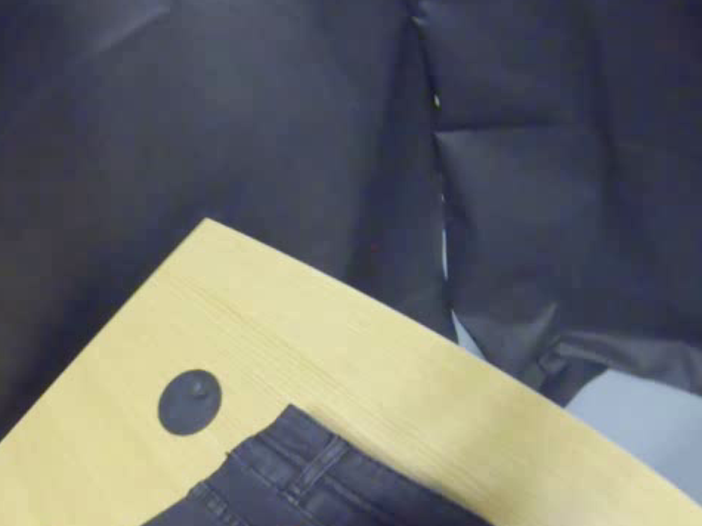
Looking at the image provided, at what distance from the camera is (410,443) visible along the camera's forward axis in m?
0.26

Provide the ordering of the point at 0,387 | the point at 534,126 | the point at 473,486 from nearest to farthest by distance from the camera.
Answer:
1. the point at 473,486
2. the point at 0,387
3. the point at 534,126

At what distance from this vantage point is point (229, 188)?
18.42 inches

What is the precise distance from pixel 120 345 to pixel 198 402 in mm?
119

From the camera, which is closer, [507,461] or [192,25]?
[507,461]

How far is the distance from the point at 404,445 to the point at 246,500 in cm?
9.9

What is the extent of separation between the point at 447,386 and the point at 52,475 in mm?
322

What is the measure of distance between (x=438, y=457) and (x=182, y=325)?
0.24 metres

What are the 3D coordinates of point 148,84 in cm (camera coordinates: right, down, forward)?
(-15.8, -18.5, 36.8)

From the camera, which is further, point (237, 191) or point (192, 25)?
point (237, 191)

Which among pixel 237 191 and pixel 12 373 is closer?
pixel 12 373

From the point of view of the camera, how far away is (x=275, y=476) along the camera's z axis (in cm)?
24.3

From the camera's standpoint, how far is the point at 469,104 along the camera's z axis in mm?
653

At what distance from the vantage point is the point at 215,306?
14.69 inches

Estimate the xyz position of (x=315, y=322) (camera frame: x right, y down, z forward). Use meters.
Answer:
(-0.025, 0.047, 0.333)

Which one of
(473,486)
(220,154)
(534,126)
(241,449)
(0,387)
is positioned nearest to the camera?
(473,486)

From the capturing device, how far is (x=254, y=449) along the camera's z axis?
10.24 inches

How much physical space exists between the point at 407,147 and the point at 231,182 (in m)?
0.28

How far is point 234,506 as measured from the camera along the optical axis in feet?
0.78

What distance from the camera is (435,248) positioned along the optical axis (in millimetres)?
877

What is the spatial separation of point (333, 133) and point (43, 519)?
0.52m

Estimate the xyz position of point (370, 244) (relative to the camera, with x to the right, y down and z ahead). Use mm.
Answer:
(28, -29, 663)

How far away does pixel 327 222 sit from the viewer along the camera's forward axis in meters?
0.57
